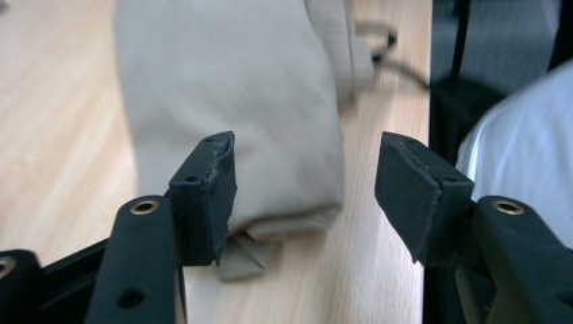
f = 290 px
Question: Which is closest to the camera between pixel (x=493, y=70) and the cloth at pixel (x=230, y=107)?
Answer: cloth at pixel (x=230, y=107)

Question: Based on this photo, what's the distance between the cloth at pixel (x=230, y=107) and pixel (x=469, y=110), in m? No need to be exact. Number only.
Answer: 0.24

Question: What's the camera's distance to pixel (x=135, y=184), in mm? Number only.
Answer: 195

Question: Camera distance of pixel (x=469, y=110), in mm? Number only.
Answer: 284

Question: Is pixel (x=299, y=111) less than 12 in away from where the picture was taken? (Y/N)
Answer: Y

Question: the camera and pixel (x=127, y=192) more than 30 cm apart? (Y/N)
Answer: N

